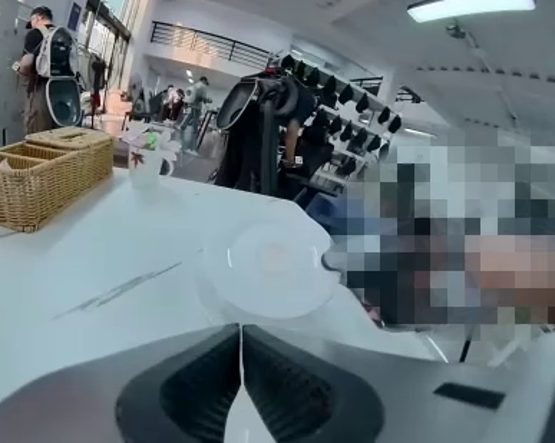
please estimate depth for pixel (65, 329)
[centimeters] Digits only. 12
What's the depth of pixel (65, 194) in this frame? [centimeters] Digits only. 25
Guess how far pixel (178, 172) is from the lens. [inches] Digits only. 109
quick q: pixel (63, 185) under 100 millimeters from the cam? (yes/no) no
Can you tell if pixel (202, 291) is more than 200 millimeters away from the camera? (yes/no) yes
